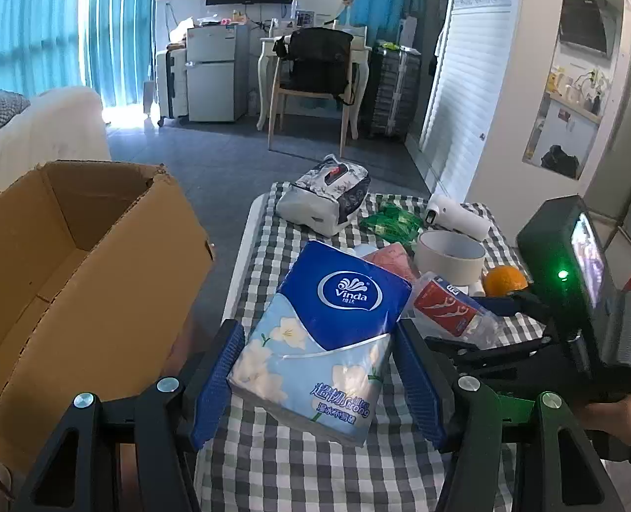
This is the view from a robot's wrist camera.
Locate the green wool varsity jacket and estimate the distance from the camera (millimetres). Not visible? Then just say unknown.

unknown

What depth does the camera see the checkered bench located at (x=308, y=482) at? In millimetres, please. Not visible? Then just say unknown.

I'd say 164 mm.

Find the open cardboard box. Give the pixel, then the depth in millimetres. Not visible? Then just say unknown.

(x=57, y=265), 318 mm

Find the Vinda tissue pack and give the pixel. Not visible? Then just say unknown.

(x=328, y=335)

